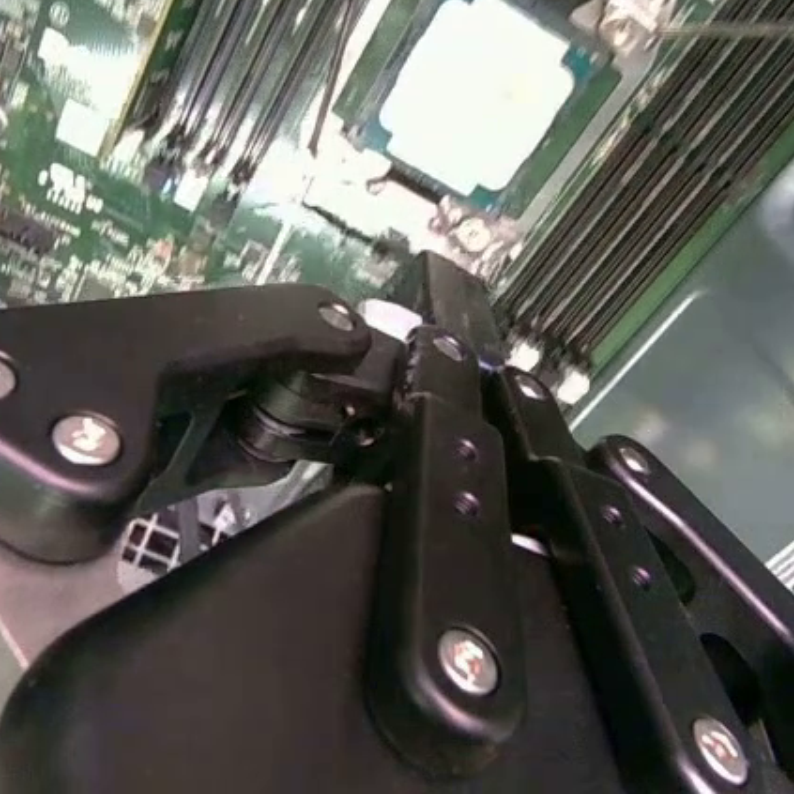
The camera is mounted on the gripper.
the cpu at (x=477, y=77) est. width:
4.5 cm
